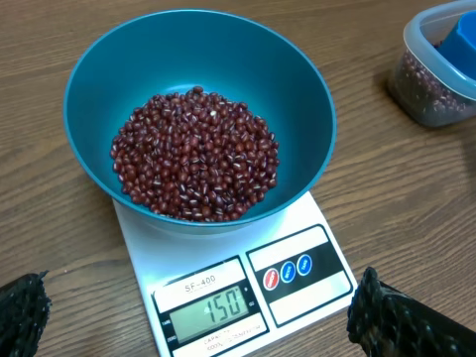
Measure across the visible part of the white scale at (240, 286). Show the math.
Physical size ≈ 15.9 cm
Opposite edges: (137, 280), (350, 270)
Apparent size = √((350 − 137)² + (280 − 270)²) = 213 px
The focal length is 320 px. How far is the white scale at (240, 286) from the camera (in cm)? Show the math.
Depth = focal length × physical size / apparent size = 320 × 15.9 / 213 = 23.9 cm
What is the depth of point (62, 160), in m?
0.28
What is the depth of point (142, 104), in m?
0.26
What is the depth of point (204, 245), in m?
0.24
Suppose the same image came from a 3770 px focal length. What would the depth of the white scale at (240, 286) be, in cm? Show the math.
Depth = focal length × physical size / apparent size = 3770 × 15.9 / 213 = 281.4 cm
